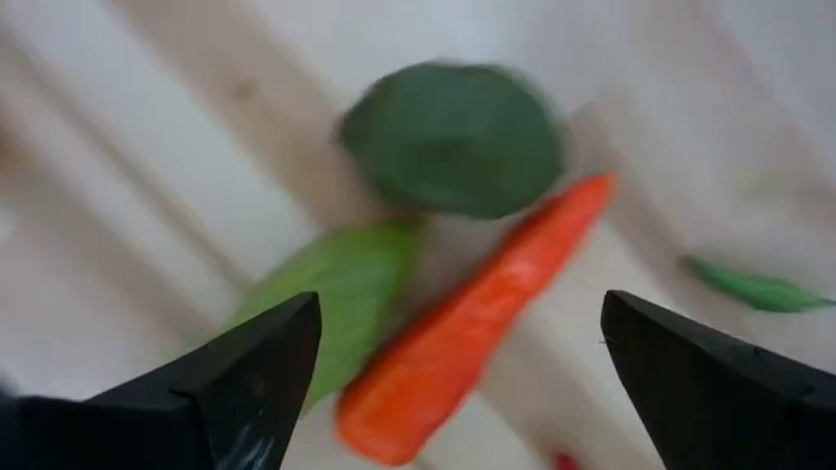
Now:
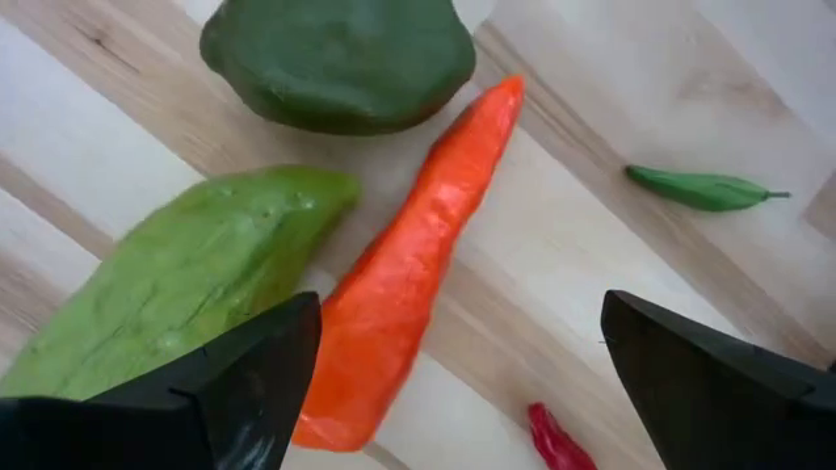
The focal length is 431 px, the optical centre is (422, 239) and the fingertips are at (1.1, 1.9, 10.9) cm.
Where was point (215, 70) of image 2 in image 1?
[348, 150]
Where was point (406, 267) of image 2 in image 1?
[471, 323]
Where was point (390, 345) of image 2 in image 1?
[443, 384]
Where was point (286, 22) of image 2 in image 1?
[410, 135]
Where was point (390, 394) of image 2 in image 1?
[436, 424]
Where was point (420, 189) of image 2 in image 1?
[498, 264]
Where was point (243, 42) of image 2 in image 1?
[373, 146]
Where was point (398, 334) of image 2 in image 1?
[452, 376]
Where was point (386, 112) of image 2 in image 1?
[482, 214]
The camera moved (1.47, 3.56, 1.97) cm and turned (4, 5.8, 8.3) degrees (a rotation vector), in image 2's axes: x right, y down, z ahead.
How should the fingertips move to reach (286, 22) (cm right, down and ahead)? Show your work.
In image 1: (410, 135)
Lens distortion: small
Without the rotation = (410, 135) rotated by (-4, -5.8, -8.3) degrees = (354, 171)
Shift in y = 171 - 22 = 149 px
Pixels from centre = 171 - 239 = -68 px
Depth = (focal length * move down - pixels from centre * move ahead) / shift = (431 * 3.56 - (-68) * 1.97) / 149 = (1534.36 - (-133.96)) / 149 = 1668.32 / 149 = 11.2 cm
Right of the camera = (x - centre x) * depth / focal length = (286 - 422) * 11.2 / 431 = -3.5 cm
Down from the camera = (y - centre y) * depth / focal length = (22 - 239) * 11.2 / 431 = -5.6 cm
From the fingertips = (right, down, depth) - fingertips = (-3.5, -5.6, 11.2) - (1.1, 1.9, 10.9) = (-4.6, -7.5, 0.3) cm
Between the fingers? no
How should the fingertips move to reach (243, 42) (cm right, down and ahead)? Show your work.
In image 1: (373, 146)
Lens distortion: small
Without the rotation = (373, 146) rotated by (-4, -5.8, -8.3) degrees = (318, 187)
Shift in y = 187 - 42 = 145 px
Pixels from centre = 187 - 239 = -52 px
Depth = (focal length * move down - pixels from centre * move ahead) / shift = (431 * 3.56 - (-52) * 1.97) / 145 = (1534.36 - (-102.44)) / 145 = 1636.8 / 145 = 11.3 cm
Right of the camera = (x - centre x) * depth / focal length = (243 - 422) * 11.3 / 431 = -4.7 cm
Down from the camera = (y - centre y) * depth / focal length = (42 - 239) * 11.3 / 431 = -5.2 cm
From the fingertips = (right, down, depth) - fingertips = (-4.7, -5.2, 11.3) - (1.1, 1.9, 10.9) = (-5.8, -7.1, 0.4) cm
Between the fingers? no
